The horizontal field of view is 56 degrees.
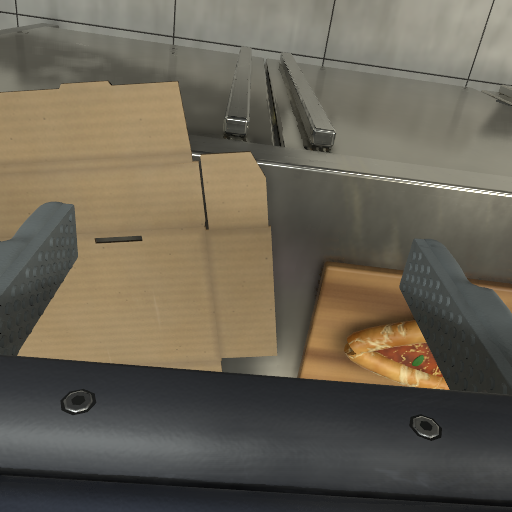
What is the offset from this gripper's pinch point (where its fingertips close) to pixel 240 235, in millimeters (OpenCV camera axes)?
(-8, -13, 211)

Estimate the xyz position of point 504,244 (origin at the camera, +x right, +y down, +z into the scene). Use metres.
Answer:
(0.196, -0.009, 0.383)

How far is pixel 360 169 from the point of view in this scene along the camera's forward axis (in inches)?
14.22

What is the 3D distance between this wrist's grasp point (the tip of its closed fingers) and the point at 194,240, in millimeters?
218

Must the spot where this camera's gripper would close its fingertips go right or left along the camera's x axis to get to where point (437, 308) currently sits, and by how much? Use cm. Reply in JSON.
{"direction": "right", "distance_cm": 5.6}

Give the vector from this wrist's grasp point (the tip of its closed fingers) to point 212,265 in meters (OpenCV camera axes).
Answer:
(-0.031, 0.011, 0.224)

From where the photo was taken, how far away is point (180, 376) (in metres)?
0.075

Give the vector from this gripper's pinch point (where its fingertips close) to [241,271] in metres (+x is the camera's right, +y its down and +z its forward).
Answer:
(-0.008, 0.015, 0.227)

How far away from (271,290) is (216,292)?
0.045 m

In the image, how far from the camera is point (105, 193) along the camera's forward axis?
0.358 meters

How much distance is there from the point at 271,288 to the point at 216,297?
4.6 centimetres

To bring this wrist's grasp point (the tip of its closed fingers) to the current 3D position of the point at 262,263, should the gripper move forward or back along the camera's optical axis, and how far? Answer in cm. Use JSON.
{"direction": "forward", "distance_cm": 22.3}

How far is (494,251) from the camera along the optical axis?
0.386 metres

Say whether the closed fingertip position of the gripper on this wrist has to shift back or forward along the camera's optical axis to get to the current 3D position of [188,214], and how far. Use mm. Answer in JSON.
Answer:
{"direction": "forward", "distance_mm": 203}

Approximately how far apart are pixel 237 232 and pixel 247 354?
121 millimetres

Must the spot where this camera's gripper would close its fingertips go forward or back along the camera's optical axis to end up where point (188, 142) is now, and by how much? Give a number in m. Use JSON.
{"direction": "forward", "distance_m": 0.176}

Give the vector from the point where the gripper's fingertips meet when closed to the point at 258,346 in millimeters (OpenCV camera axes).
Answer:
(6, 83, 264)

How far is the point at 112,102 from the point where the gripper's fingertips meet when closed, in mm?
213

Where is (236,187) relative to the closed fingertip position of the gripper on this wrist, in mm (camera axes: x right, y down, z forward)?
(-11, -47, 192)

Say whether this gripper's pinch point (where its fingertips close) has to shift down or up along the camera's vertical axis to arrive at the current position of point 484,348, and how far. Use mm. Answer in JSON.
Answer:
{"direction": "down", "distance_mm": 25}
